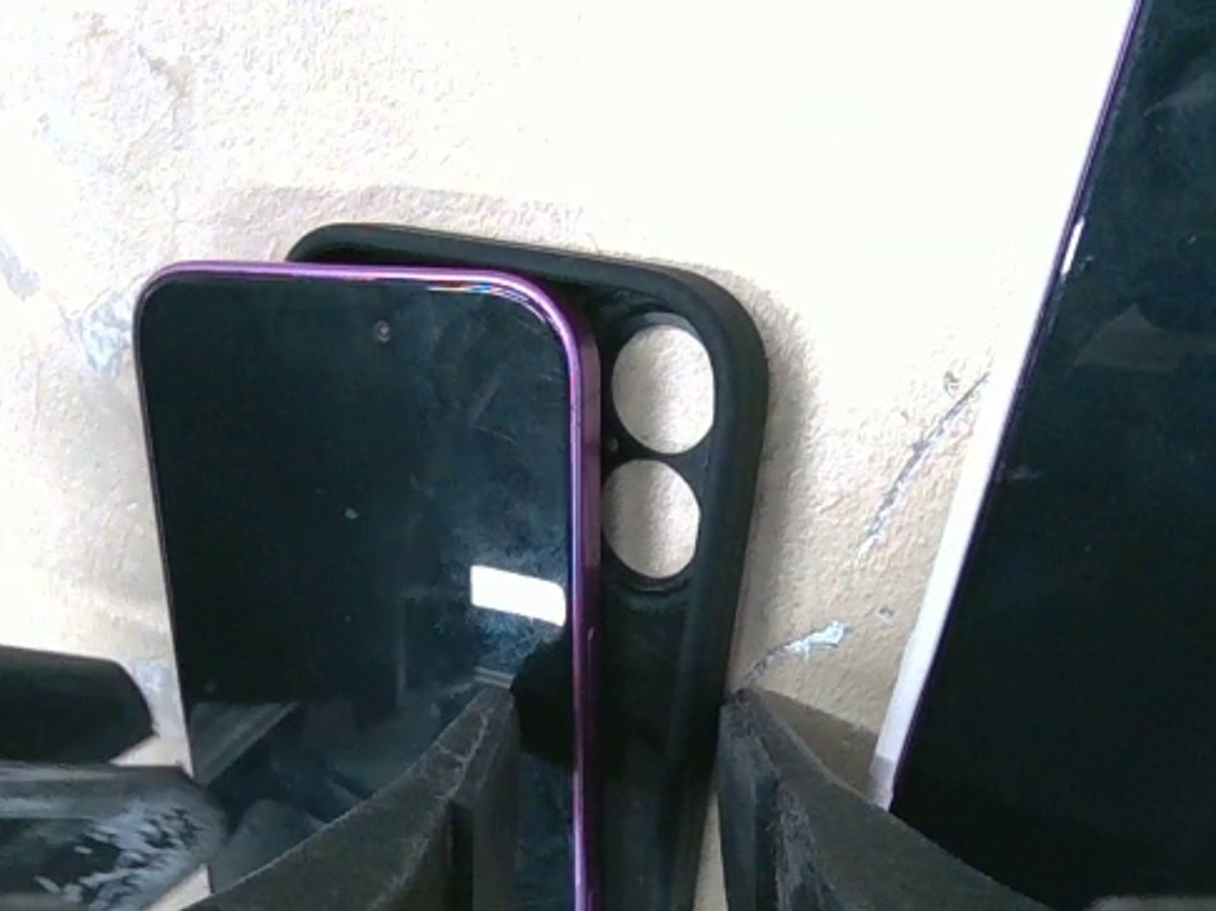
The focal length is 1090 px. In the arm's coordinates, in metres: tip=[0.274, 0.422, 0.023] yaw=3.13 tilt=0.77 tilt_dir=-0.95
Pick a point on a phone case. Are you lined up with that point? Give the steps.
Phone case: at (666, 619)
Going straight down, the gripper lands at: (619, 711)
Error right in the image ≈ 0.006 m
Error up in the image ≈ 0.014 m
Image right, in the arm's axes = (cos(yaw), sin(yaw)) = (cos(3.13), sin(3.13)) = (-1.000, 0.012)
Image up, in the arm's axes = (-sin(yaw), cos(yaw)) = (-0.012, -1.000)
Move = error right · image right + error up · image up = 0.006 · (-1.000, 0.012) + 0.014 · (-0.012, -1.000) = (-0.006, -0.014) m
Target = tip + move = (0.274, 0.422) + (-0.006, -0.014) = (0.268, 0.408) m
Distance to move = √((-0.006)² + (-0.014)²) = 0.015 m
Lined up (within 0.02 m)? 0.015 < 0.02, so yes
